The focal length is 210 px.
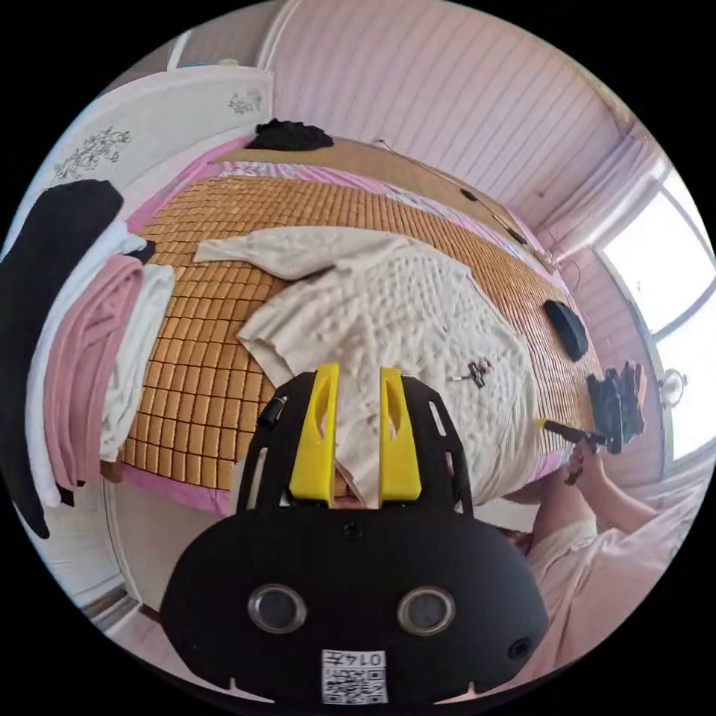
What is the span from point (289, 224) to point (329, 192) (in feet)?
0.77

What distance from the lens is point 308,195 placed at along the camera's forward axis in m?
0.46

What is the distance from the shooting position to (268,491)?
58mm

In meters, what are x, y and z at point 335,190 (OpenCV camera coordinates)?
(-0.073, -0.531, 0.506)

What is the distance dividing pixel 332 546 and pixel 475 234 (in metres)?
0.94

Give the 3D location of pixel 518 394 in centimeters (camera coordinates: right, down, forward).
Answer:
(34.8, 6.4, 38.0)

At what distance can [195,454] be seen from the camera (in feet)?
0.66

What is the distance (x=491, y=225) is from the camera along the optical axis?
0.78m

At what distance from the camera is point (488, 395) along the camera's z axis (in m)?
0.35

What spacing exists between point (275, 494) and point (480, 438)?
0.35 metres

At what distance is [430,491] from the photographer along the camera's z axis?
60mm

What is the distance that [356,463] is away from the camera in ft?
0.79

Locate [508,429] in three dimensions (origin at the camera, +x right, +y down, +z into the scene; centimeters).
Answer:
(28.7, 12.4, 33.5)

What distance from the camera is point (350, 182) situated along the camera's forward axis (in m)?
0.56

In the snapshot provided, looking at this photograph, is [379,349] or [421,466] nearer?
[421,466]

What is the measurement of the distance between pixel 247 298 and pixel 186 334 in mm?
111

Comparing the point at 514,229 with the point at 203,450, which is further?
the point at 514,229

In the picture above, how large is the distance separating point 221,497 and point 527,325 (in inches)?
31.23

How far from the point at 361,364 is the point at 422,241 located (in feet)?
1.40

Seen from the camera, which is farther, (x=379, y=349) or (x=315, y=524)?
(x=379, y=349)

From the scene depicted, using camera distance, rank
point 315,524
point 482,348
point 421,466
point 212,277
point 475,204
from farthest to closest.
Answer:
point 475,204
point 482,348
point 212,277
point 421,466
point 315,524

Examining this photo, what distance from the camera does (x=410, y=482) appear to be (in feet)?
0.21

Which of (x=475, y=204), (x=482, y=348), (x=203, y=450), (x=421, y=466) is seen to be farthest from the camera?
(x=475, y=204)
